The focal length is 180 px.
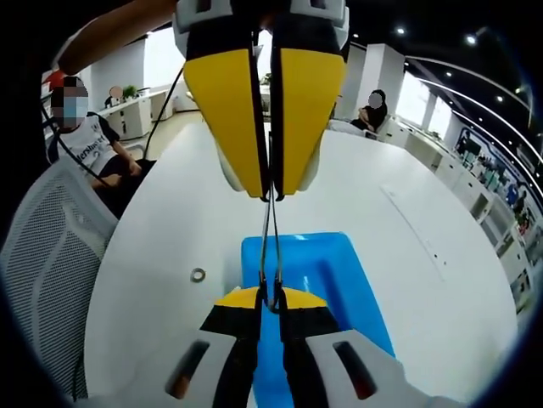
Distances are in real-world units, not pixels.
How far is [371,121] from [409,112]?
2.996 m

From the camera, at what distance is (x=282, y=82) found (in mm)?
42

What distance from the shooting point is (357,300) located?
6.17 inches

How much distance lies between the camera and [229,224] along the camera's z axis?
260 millimetres

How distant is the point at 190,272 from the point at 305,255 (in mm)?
142

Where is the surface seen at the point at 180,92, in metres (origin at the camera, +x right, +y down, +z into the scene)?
(-2.294, -2.842, 3.305)

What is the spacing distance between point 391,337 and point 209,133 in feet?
2.233

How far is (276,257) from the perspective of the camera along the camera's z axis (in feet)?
0.659

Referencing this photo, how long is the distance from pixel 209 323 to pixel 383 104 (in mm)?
2622

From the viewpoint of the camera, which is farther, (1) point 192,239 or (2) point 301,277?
(1) point 192,239

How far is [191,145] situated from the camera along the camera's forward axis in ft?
1.513

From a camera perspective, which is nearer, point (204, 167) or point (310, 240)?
point (310, 240)

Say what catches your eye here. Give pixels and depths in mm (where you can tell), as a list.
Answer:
- washer [197, 274]: 192 mm
- tweezers [270, 239]
- table [162, 256]: 200 mm

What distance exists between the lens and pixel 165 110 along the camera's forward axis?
3.105m

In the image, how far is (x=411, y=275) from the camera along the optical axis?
0.705 feet

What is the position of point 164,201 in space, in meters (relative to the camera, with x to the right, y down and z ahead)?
(-0.195, -0.012, 0.279)

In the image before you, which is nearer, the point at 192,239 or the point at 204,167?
the point at 192,239

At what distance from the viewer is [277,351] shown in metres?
0.136
